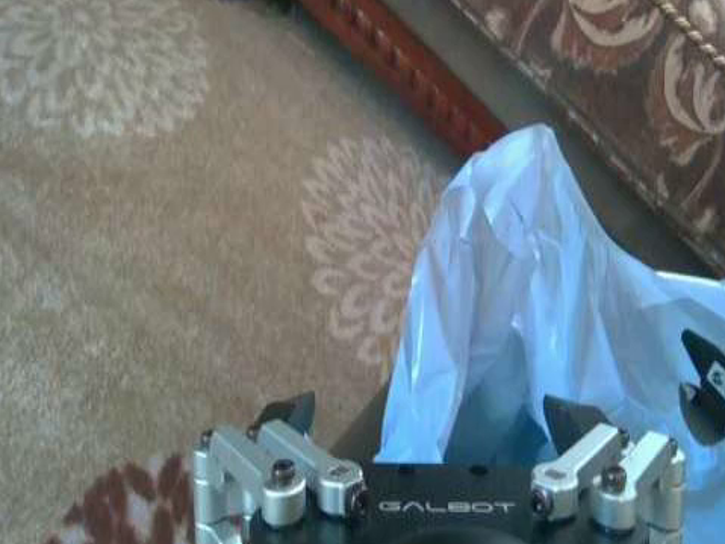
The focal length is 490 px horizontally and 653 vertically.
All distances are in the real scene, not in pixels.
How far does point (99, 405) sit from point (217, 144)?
0.319 meters

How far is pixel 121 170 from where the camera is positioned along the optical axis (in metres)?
0.608

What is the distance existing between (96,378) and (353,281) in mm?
336

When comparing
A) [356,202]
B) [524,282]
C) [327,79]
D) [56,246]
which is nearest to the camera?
[524,282]

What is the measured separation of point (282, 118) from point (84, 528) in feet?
1.675

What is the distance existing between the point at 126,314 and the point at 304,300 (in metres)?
0.209

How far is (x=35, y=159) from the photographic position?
559mm

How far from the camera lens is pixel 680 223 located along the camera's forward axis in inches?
28.34

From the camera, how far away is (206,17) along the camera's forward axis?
817 mm

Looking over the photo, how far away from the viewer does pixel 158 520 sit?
46.3cm

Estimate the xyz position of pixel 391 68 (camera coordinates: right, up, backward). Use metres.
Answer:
(0.051, 0.260, -0.834)

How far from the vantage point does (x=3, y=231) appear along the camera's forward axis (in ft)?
1.670

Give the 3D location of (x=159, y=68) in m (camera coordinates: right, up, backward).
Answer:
(-0.282, 0.214, -0.712)

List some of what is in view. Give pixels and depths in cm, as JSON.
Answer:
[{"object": "garbage bag", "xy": [521, 302], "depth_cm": 26.8}]

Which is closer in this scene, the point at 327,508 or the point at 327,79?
the point at 327,508

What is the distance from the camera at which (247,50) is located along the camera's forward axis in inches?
32.77

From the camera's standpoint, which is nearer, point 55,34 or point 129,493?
point 129,493

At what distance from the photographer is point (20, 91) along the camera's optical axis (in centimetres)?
58.5
